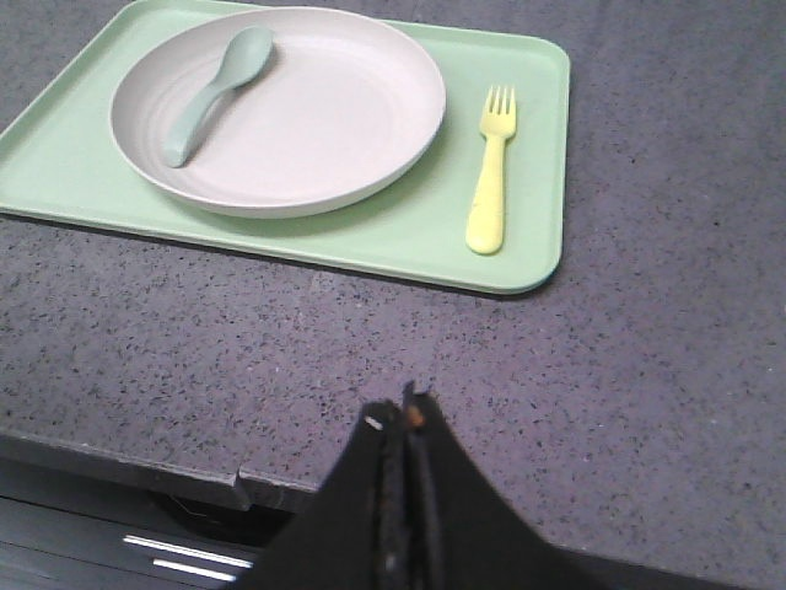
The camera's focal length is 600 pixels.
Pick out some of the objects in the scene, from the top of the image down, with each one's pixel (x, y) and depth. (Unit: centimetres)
- grey-green spoon: [246, 54], 46.4 cm
- light green tray: [60, 161], 41.2 cm
- yellow fork: [485, 226], 36.8 cm

